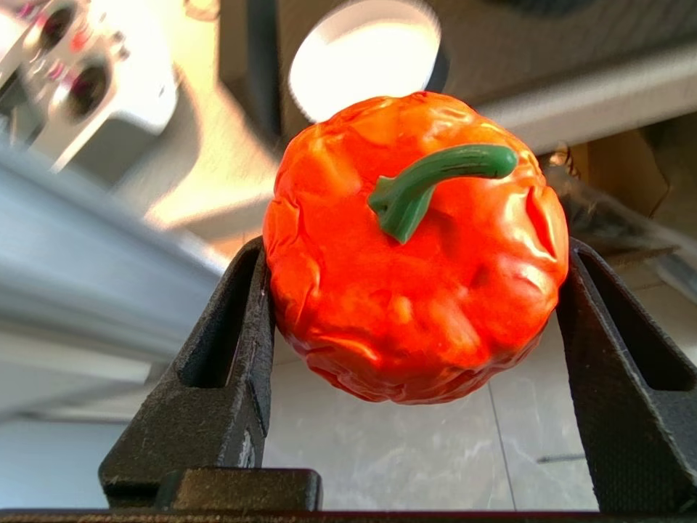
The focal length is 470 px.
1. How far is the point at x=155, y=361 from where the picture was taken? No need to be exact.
321 mm.
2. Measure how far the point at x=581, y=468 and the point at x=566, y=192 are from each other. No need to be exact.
564 mm.
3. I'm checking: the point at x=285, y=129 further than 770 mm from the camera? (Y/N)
N.
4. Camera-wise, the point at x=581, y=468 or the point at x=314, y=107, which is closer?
The point at x=314, y=107.
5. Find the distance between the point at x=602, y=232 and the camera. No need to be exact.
836 mm.
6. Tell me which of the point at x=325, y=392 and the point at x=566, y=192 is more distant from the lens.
The point at x=325, y=392.
